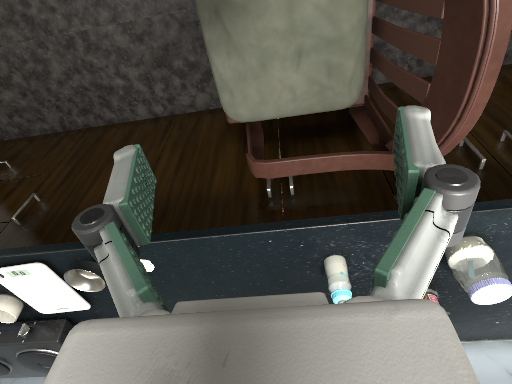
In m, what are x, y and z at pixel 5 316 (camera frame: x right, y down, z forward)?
(-0.719, 0.357, 0.900)

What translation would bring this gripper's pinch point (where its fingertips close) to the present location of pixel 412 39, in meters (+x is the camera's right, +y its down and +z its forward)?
(0.309, -0.285, 0.472)

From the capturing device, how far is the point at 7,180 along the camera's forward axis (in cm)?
120.3

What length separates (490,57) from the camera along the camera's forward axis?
48.2 cm

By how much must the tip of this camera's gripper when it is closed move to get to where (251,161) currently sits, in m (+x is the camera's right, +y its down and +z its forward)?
(-0.016, -0.058, 0.657)

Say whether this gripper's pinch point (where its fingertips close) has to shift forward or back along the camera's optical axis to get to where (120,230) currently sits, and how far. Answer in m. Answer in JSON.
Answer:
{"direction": "back", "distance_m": 0.037}

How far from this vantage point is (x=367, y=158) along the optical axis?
2.491 feet

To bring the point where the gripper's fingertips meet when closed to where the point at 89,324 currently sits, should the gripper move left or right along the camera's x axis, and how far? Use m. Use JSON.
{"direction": "left", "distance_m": 0.040}

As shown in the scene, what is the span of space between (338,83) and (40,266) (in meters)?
0.867

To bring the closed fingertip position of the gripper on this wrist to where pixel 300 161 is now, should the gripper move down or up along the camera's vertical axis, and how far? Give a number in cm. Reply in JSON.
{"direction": "up", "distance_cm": 5.6}

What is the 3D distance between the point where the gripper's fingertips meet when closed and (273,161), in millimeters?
644

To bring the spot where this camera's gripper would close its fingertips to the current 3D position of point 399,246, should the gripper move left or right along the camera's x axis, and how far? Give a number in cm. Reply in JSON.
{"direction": "right", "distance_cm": 3.4}

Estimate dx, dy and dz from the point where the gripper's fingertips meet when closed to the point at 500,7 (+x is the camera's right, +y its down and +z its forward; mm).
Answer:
(339, -239, 284)

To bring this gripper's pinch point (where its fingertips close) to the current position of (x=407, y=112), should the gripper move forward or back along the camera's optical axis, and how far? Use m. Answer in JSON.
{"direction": "back", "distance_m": 0.021}

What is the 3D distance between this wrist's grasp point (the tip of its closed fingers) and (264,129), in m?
1.025

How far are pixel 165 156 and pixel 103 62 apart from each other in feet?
1.653

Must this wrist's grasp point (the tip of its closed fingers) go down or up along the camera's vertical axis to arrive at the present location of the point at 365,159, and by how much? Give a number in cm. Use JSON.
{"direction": "up", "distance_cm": 5.8}

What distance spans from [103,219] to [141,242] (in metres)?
0.024

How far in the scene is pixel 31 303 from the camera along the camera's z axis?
0.879 metres

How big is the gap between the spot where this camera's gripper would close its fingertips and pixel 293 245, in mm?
577
